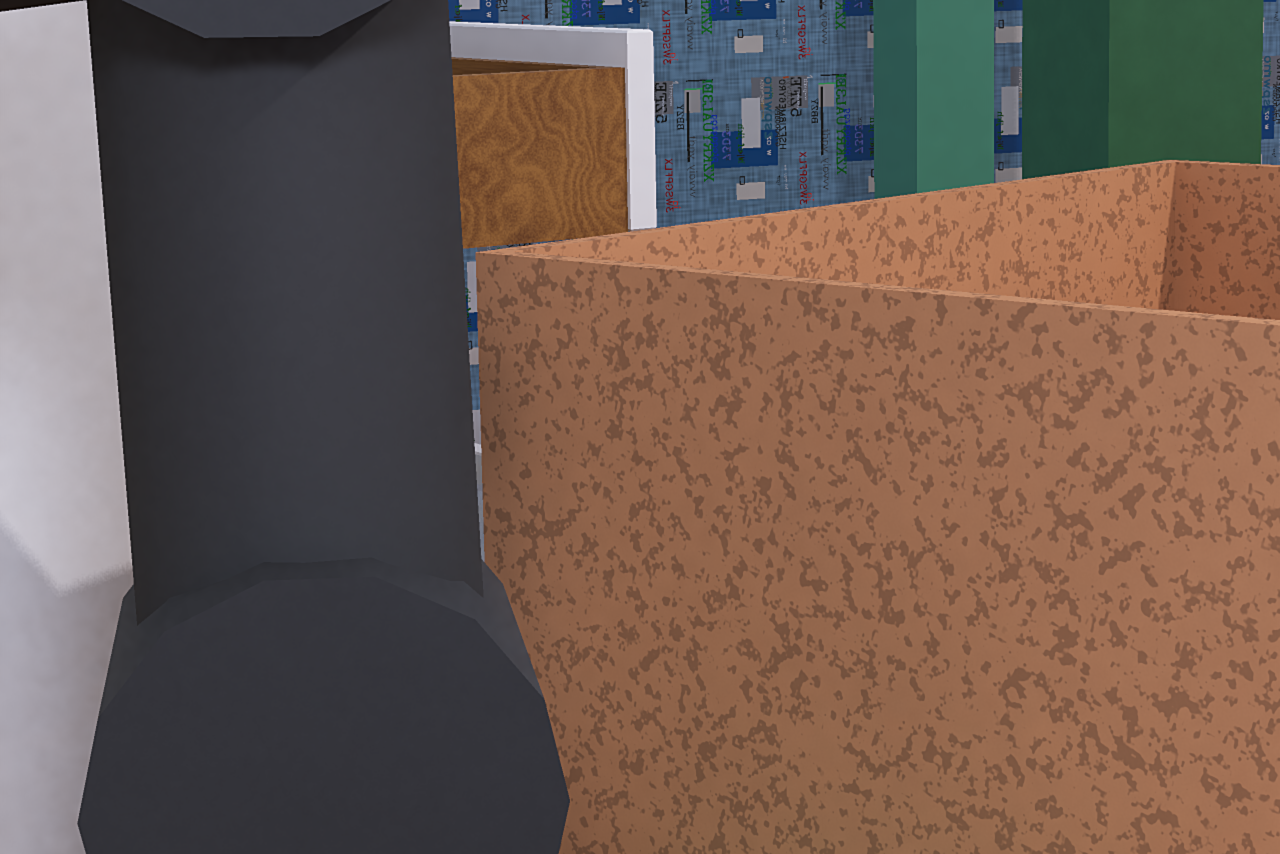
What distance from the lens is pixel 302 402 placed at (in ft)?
2.125

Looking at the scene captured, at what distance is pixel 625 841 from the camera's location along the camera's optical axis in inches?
36.41

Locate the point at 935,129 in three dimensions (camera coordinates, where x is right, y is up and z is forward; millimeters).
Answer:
(318, 320, 3165)

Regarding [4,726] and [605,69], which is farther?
[605,69]

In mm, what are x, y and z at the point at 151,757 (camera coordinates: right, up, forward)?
(-106, -72, 640)

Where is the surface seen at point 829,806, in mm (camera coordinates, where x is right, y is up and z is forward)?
(56, -112, 864)

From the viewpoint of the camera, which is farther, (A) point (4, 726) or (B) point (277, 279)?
(A) point (4, 726)

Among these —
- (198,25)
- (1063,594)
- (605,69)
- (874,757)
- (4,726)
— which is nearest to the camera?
(198,25)

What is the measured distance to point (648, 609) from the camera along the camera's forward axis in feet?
2.965

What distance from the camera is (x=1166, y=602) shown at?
2.536 ft

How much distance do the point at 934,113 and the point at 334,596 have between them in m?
2.579

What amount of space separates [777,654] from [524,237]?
1.001 feet

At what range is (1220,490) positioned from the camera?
2.483 ft

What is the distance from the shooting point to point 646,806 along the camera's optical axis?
0.916 meters

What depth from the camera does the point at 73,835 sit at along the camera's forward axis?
3.394ft

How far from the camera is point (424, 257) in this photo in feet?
2.163

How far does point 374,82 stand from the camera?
645 mm

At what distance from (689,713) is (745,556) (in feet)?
0.188

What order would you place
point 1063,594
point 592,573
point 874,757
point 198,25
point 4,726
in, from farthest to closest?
1. point 4,726
2. point 592,573
3. point 874,757
4. point 1063,594
5. point 198,25

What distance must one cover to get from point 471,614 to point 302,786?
0.173ft

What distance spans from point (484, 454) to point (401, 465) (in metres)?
0.284

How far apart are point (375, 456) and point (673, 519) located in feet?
0.810

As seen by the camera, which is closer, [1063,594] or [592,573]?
[1063,594]
